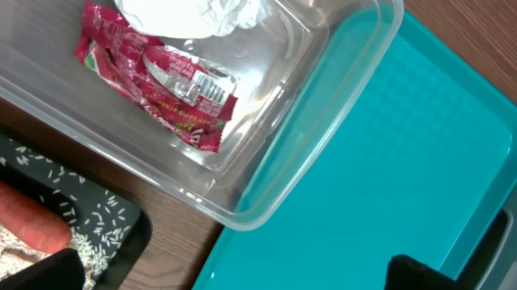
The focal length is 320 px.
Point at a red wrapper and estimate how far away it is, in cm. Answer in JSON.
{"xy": [179, 85], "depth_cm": 25.8}
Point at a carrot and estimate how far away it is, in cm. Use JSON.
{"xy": [28, 220], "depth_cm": 24.4}
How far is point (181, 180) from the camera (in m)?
0.29
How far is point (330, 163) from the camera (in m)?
0.33
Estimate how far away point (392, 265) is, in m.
0.09
